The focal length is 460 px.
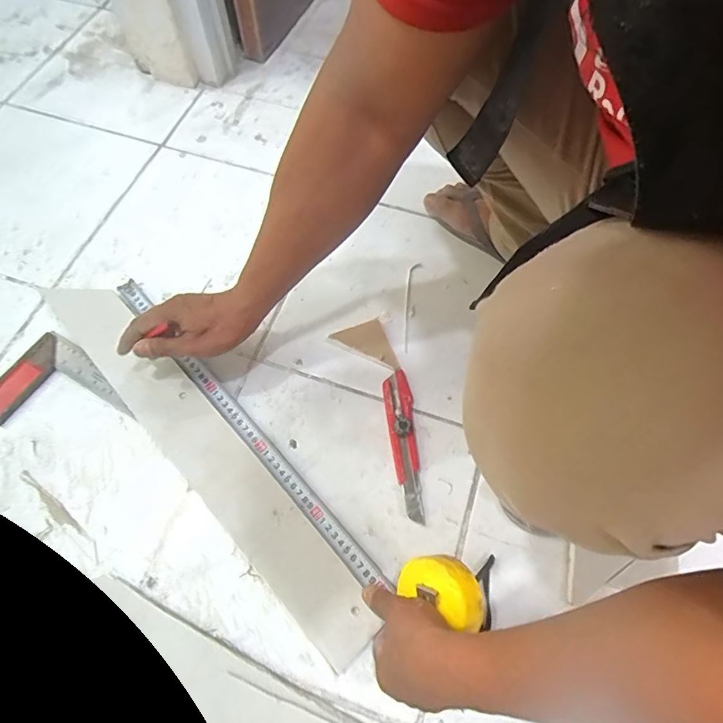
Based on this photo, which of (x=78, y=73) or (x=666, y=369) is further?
(x=78, y=73)

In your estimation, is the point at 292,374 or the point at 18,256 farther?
the point at 18,256

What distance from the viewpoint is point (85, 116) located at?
0.736 metres

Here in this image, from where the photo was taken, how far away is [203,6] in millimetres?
691

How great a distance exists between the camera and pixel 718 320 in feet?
0.531

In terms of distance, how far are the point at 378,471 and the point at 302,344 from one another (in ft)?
0.605

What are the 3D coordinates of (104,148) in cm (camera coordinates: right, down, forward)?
(-39.2, -32.4, 69.6)

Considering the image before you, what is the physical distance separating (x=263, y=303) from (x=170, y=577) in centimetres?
29.6

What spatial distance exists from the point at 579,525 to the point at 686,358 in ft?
0.261

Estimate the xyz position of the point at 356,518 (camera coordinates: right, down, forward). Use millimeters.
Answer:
(-5, 168, 490)

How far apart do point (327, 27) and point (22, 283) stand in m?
0.721

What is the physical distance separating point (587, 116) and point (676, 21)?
22.9 centimetres

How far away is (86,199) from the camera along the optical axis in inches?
25.41

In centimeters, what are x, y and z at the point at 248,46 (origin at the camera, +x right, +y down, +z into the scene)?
(-19.5, -54.4, 78.8)

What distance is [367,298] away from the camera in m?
0.607

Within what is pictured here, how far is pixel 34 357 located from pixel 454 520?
0.527 m

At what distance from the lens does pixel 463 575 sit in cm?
39.9

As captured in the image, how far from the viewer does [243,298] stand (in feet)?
1.508

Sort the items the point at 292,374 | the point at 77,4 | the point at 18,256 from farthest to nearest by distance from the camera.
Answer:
the point at 77,4, the point at 18,256, the point at 292,374

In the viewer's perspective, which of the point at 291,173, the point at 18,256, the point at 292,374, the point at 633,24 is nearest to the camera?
the point at 633,24

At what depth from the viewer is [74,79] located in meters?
0.773

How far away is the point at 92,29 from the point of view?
832 millimetres

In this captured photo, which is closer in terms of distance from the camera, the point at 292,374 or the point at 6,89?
the point at 292,374
